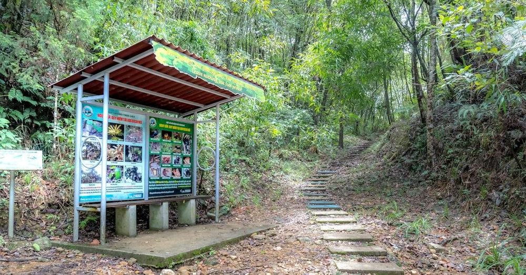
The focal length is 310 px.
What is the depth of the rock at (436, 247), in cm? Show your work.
Edge pixels: (427, 245), (445, 250)
Physical size ~ 26.8 cm
Size in the image = sqrt((445 - 427)**2 + (250 - 245)**2) = 19 px
Depth = focal length * physical size / size in the image = 310 * 26.8 / 19 = 437.3 cm
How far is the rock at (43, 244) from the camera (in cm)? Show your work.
Edge pixels: (33, 246), (50, 241)
Physical size ~ 24.2 cm
Size in the image = sqrt((50 - 33)**2 + (246 - 241)**2) = 18 px
Depth = focal length * physical size / size in the image = 310 * 24.2 / 18 = 416.8 cm
